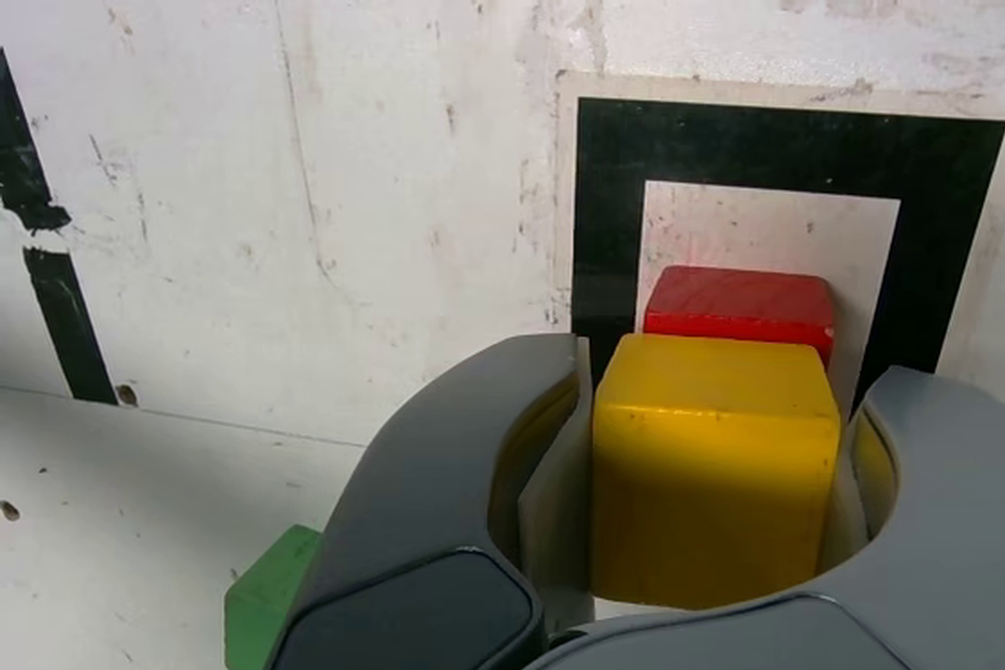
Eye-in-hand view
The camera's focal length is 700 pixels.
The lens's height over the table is 18.4 cm.
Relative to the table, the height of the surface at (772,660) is 13.7 cm.
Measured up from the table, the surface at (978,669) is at 13.5 cm.
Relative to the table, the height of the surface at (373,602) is 13.5 cm.
